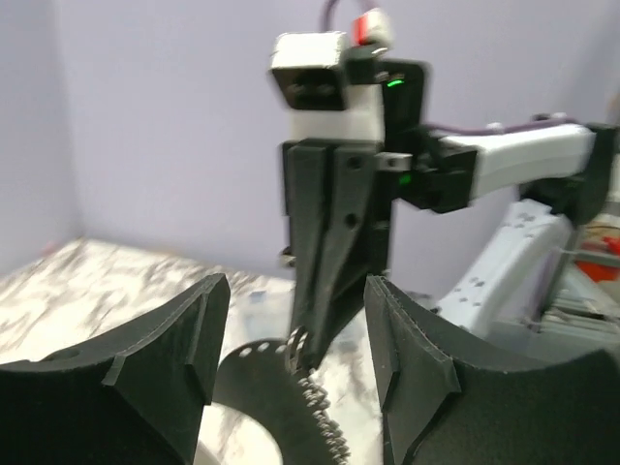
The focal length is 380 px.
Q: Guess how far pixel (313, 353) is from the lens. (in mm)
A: 192 millimeters
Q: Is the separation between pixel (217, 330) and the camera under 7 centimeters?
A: no
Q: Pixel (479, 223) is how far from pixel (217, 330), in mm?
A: 747 millimeters
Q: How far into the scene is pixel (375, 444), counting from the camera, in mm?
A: 499 millimeters
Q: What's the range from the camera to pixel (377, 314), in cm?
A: 13.1 centimeters
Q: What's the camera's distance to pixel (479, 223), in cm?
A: 77.7 centimeters
